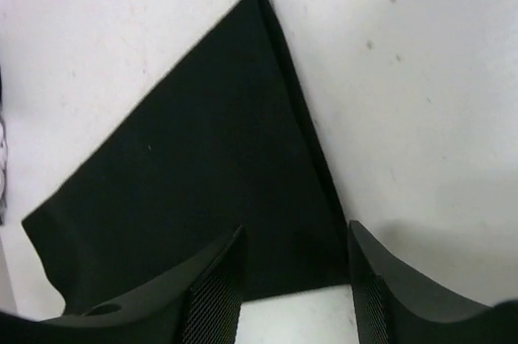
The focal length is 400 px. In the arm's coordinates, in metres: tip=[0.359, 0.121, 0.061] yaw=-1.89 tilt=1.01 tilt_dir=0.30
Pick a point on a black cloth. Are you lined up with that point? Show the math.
Black cloth: pixel (217, 153)
Spot straight below the gripper: (360, 214)
Error right in the image ≈ -0.097 m
Error up in the image ≈ 0.026 m
Image right, in the arm's axes = (cos(yaw), sin(yaw)) = (cos(-1.89), sin(-1.89)) = (-0.314, -0.949)
Image up, in the arm's axes = (-sin(yaw), cos(yaw)) = (0.949, -0.314)
Move = error right × image right + error up × image up = -0.097 × (-0.314, -0.949) + 0.026 × (0.949, -0.314) = (0.055, 0.084) m
New position = tip + move = (0.359, 0.121) + (0.055, 0.084) = (0.414, 0.205) m
Distance to move = √(0.055² + 0.084²) = 0.100 m
Lined up (within 0.02 m)? 0.100 ≥ 0.02, so no
